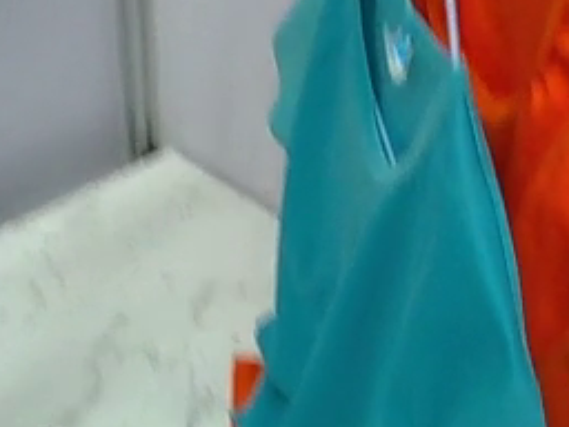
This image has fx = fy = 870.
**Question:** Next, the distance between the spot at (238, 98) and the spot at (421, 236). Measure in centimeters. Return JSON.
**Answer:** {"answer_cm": 62.3}

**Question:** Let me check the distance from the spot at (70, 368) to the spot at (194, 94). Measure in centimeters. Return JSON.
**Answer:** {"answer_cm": 37.3}

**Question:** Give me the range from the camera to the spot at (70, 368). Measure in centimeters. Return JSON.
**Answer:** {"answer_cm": 78.7}

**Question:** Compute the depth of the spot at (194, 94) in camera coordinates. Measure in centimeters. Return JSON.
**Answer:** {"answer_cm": 102.5}

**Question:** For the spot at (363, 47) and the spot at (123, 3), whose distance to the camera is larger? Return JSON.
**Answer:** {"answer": "spot at (123, 3)"}

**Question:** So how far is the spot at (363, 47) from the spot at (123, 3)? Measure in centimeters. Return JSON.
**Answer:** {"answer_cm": 64.0}

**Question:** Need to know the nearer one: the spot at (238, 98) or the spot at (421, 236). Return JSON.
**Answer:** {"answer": "spot at (421, 236)"}

